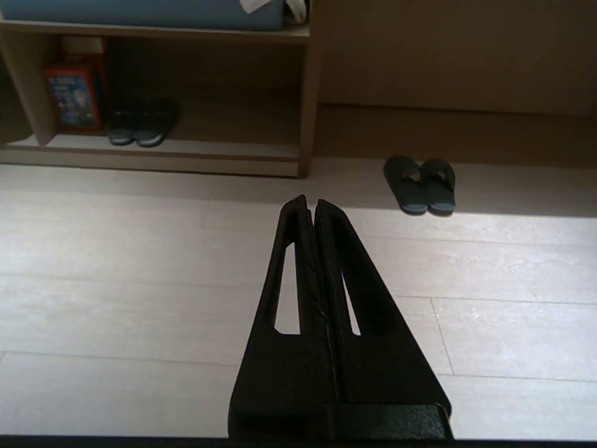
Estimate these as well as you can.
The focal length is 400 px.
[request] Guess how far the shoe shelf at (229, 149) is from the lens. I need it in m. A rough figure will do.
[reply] 1.2 metres
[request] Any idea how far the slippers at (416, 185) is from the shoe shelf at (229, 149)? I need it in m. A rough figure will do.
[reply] 0.6 metres
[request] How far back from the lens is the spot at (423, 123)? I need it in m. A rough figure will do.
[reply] 1.6 metres
